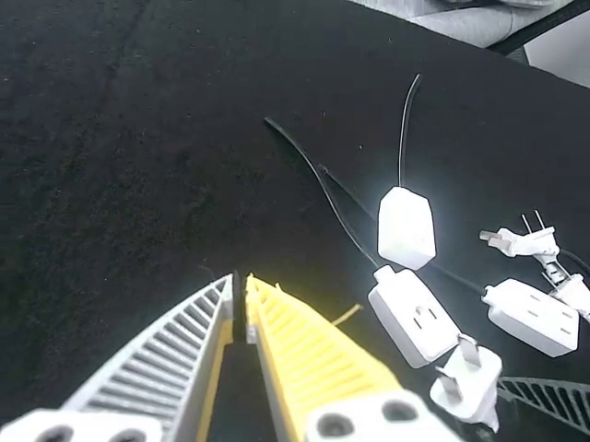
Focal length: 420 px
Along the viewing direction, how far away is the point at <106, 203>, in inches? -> around 8.9 inches
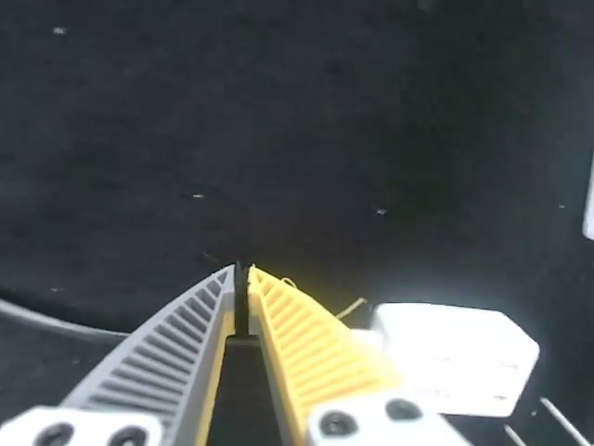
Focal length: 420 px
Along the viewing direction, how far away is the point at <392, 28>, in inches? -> around 4.4 inches
